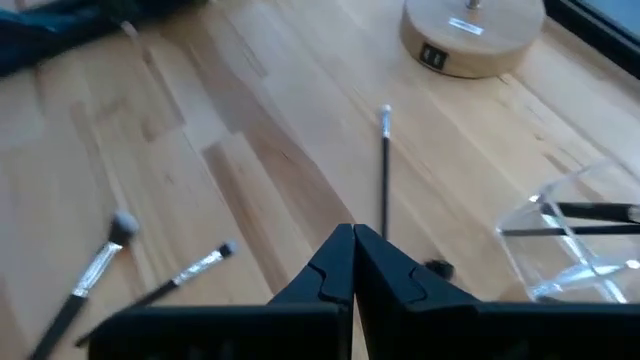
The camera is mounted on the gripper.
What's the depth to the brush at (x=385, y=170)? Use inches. 11.6
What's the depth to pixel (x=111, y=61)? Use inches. 14.8
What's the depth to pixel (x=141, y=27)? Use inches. 15.7
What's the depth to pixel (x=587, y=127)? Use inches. 11.9
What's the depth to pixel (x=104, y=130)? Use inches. 13.1
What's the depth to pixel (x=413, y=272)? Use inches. 2.8
